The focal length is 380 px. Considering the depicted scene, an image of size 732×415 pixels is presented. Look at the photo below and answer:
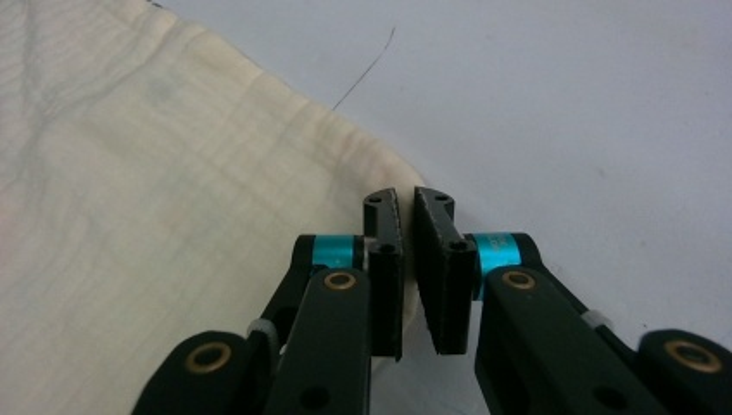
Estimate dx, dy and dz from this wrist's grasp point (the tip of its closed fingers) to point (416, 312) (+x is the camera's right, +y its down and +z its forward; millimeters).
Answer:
(3, 16, -23)

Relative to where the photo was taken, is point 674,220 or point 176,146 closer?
point 674,220

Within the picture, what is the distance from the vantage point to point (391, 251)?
3.07 inches

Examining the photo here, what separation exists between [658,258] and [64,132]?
8.14 inches

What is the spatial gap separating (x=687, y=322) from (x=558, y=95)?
7.5cm

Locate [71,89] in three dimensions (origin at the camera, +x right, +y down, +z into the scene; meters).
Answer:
(-0.121, -0.049, 0.154)

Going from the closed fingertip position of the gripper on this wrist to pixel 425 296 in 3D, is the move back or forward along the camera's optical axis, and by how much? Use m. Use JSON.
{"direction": "back", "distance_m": 0.025}

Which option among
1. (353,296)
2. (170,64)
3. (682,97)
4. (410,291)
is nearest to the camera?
(353,296)

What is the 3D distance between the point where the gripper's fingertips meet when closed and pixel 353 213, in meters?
0.014

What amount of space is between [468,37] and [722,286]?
108 millimetres

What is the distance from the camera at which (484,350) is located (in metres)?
0.072

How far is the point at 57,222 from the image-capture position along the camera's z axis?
0.129 metres

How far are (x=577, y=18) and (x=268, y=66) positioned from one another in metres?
0.116

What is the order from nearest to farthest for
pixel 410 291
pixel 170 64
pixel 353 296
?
pixel 353 296 → pixel 410 291 → pixel 170 64

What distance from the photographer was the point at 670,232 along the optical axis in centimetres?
10.4

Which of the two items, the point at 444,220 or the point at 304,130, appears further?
the point at 304,130

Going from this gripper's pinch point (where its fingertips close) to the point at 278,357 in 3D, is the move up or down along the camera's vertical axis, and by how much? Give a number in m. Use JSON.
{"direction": "down", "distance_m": 0.019}

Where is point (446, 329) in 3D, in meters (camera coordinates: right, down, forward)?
(0.017, 0.026, 0.079)

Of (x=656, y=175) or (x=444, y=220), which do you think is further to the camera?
(x=656, y=175)

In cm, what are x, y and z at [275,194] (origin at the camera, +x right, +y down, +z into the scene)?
(-2.9, -0.5, 12.3)

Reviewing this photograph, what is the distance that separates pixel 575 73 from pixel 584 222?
0.178 ft

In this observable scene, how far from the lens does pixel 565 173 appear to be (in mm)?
114

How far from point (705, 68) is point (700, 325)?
0.084m

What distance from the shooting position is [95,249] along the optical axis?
0.123m

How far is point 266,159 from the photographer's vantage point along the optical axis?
0.128 m

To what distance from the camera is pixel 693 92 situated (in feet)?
0.390

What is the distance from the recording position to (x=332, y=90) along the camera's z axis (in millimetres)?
136
